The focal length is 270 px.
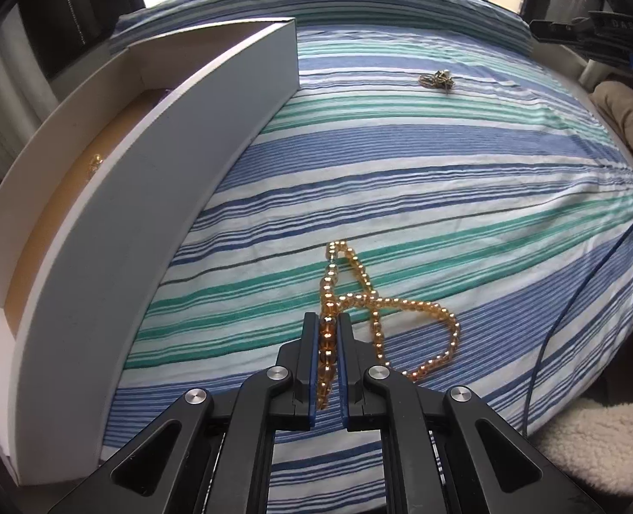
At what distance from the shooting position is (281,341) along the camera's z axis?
0.169 m

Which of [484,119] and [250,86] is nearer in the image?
[250,86]

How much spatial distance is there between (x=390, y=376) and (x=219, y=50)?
375 mm

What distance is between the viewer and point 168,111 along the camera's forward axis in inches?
5.18

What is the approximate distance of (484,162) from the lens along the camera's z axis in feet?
0.771

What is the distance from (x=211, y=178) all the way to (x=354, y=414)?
20.9 cm

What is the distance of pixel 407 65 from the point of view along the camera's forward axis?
0.331m

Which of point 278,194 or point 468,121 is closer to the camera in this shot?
point 278,194

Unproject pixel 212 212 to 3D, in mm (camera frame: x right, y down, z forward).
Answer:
(-89, -38, 213)

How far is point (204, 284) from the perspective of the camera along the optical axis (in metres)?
0.185

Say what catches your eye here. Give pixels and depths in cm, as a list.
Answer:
- striped cloth (412,175): 22.5 cm
- amber beads (412,308): 17.4 cm

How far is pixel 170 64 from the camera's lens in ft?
0.912

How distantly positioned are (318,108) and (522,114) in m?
0.338

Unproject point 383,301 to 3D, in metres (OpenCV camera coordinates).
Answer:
(0.046, 0.030, 0.175)

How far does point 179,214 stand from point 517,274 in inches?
11.16

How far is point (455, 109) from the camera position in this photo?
0.908 feet

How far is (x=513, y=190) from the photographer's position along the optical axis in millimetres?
220

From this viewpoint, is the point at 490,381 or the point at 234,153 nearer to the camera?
the point at 490,381
